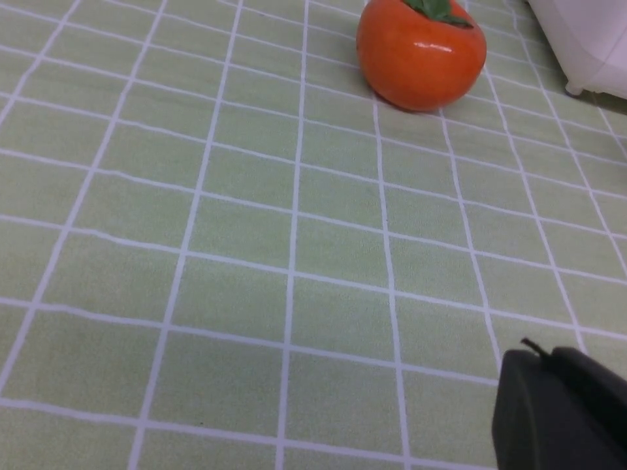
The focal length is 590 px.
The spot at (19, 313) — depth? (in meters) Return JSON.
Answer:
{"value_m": 0.211}
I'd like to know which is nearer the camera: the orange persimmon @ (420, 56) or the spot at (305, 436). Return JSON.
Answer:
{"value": "spot at (305, 436)"}
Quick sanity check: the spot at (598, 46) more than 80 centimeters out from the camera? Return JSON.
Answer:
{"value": false}
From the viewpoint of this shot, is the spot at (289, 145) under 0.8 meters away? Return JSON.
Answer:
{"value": true}
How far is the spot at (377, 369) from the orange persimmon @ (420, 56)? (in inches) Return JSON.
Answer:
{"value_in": 7.7}
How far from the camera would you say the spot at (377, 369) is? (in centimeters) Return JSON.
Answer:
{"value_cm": 23.7}
